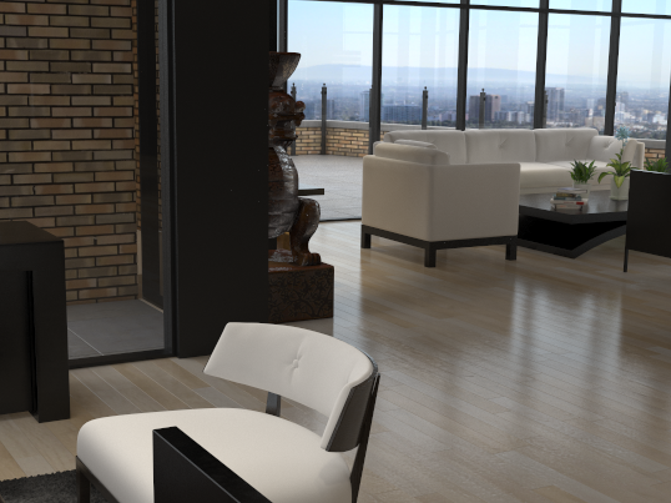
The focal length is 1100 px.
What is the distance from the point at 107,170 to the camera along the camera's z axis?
5.24 m

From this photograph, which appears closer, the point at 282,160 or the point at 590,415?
the point at 590,415

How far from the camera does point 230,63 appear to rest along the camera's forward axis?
17.6 ft

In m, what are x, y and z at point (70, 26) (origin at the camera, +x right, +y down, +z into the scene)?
(-1.20, -1.02, 5.06)

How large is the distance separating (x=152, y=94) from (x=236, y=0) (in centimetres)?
60

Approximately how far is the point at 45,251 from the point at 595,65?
28.1ft

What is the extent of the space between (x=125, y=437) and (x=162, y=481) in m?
0.93

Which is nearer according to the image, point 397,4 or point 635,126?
point 397,4

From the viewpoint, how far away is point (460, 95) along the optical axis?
1093 centimetres

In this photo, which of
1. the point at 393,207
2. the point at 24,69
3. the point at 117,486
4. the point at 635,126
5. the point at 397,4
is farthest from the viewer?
the point at 635,126

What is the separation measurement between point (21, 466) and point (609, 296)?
14.2 feet

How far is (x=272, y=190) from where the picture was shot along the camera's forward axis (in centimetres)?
621

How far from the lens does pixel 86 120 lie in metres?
5.16

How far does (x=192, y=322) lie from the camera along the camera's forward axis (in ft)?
17.9

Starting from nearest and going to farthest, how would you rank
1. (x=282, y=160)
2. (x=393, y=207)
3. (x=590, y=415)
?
(x=590, y=415), (x=282, y=160), (x=393, y=207)

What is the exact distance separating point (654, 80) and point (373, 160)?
493cm

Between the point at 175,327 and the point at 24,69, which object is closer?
the point at 24,69

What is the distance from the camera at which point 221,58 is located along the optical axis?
533cm

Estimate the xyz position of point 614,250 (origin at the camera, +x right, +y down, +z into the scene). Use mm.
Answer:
(2284, -10, 8972)

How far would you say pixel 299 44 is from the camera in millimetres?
10018

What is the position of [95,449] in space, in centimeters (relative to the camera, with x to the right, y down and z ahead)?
(-66, 55, 303)

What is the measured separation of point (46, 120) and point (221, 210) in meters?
0.93

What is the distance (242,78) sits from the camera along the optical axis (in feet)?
17.7
